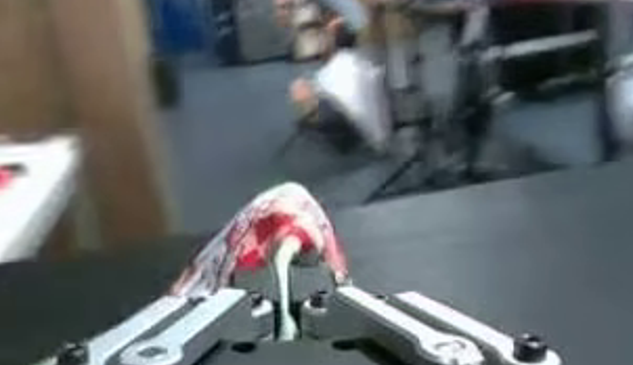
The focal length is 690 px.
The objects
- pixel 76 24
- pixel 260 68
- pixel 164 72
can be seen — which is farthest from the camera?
pixel 260 68

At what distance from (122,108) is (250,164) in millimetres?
2447

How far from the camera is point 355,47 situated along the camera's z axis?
13.861ft

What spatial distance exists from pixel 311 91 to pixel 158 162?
9.883 feet

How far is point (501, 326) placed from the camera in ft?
1.440

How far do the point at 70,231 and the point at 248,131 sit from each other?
3.003m

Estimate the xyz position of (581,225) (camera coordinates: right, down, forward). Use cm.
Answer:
(19.9, 3.1, 54.7)

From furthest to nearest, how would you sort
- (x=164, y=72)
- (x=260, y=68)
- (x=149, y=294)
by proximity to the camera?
(x=260, y=68), (x=164, y=72), (x=149, y=294)

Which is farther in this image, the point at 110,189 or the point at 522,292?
the point at 110,189

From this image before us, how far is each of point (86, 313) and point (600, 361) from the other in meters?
0.345

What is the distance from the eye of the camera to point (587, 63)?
403.3 cm

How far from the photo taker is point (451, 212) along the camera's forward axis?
1.969 feet

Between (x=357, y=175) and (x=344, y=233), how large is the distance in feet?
8.313

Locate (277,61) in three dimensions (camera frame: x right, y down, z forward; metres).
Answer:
(-0.373, -1.131, 6.399)

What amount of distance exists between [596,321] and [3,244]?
57.7cm

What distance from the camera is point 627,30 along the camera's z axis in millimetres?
3414

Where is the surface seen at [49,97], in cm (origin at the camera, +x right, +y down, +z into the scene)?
(-56.1, -17.6, 138.9)

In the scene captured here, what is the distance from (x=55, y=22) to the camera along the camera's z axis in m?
1.328

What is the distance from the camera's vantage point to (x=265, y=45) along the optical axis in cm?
652.9

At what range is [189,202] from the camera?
3115 mm

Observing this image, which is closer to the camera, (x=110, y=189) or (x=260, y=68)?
(x=110, y=189)

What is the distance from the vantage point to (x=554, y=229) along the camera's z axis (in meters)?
0.549
